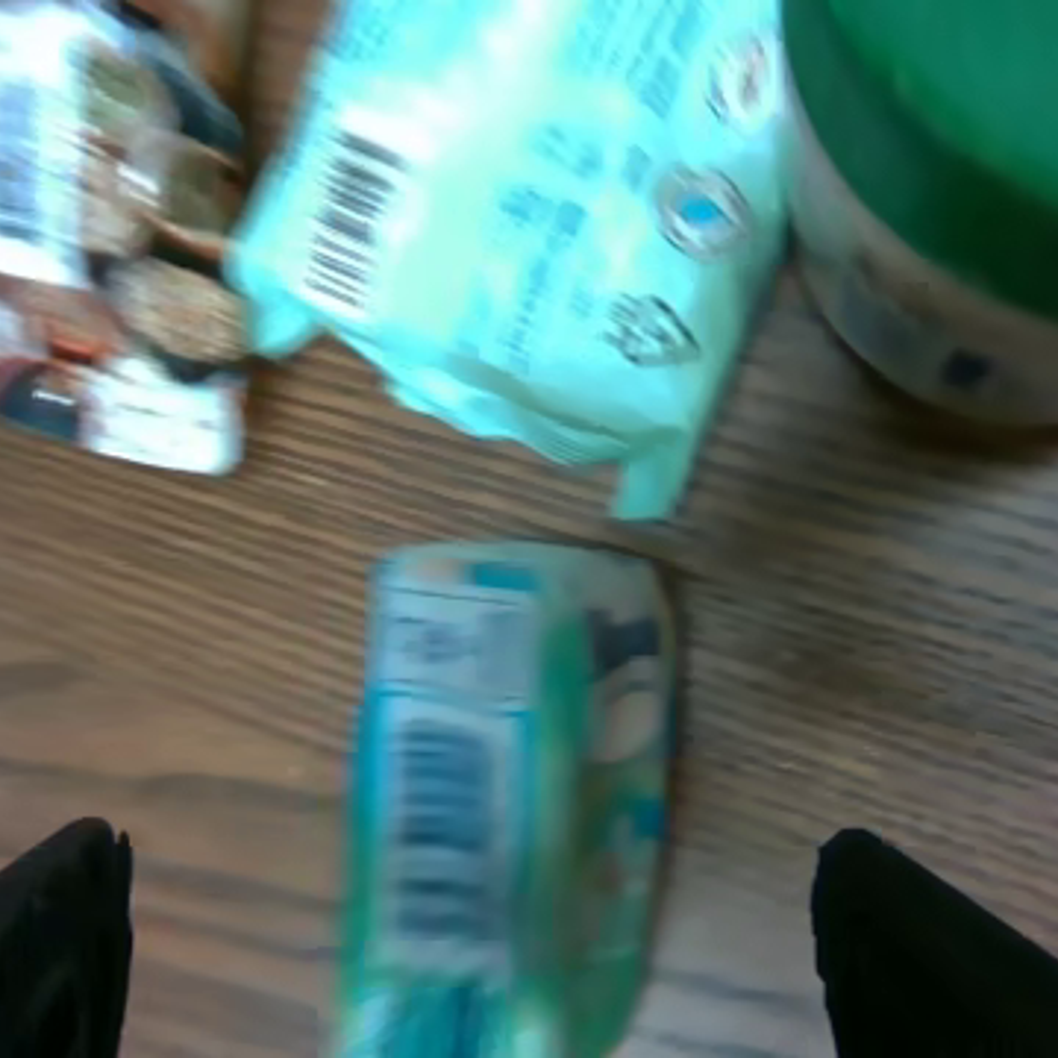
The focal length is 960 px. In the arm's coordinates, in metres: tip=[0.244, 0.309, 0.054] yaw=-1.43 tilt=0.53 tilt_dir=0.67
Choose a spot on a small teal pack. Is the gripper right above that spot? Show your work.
Small teal pack: at (506, 794)
Going straight down, the gripper lands at: (515, 851)
Offset right in the picture: about -0.001 m
Offset up in the picture: about 0.006 m
Picture right, in the arm's axes = (cos(yaw), sin(yaw)) = (cos(-1.43), sin(-1.43)) = (0.140, -0.990)
Picture up, in the arm's axes = (-sin(yaw), cos(yaw)) = (0.990, 0.140)
Move = offset right * picture right + offset up * picture up = -0.001 * (0.140, -0.990) + 0.006 * (0.990, 0.140) = (0.006, 0.002) m
Target = tip + move = (0.244, 0.309) + (0.006, 0.002) = (0.250, 0.311) m
Distance to move = sqrt(0.006^2 + 0.002^2) = 0.006 m
Lined up (within 0.02 m)? 0.006 < 0.02, so yes
